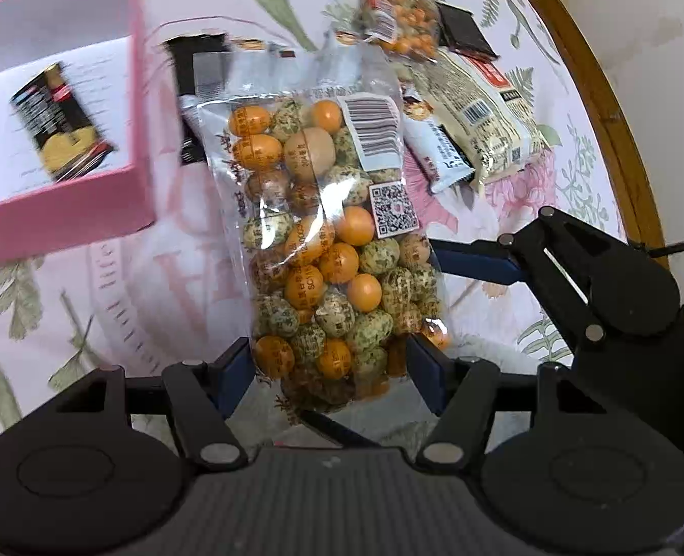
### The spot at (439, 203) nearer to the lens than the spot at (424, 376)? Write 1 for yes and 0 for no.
0

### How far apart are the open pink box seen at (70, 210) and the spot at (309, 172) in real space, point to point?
5.9 inches.

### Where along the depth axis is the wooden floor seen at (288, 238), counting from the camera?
Wooden floor not found.

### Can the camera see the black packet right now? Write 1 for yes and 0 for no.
1

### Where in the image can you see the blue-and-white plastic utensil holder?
Not in the image.

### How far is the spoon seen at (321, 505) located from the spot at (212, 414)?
Spoon not found.

